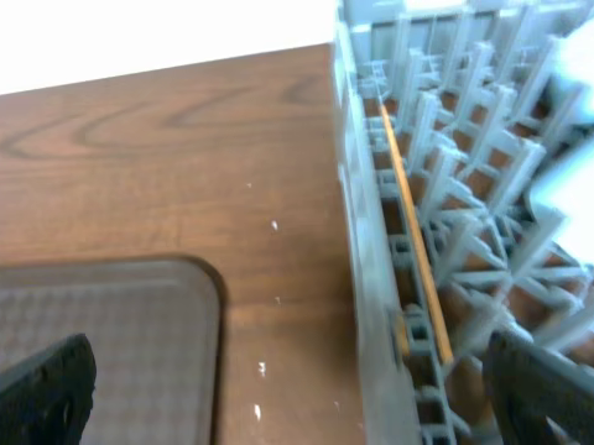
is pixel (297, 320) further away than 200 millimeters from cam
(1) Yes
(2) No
1

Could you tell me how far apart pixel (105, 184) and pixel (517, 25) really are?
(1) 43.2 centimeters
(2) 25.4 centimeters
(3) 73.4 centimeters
1

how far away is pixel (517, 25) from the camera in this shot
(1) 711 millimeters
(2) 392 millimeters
2

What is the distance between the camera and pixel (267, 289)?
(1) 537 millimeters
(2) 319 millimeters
2

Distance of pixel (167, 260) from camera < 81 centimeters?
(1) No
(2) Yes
2

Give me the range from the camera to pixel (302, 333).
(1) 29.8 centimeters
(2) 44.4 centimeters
1

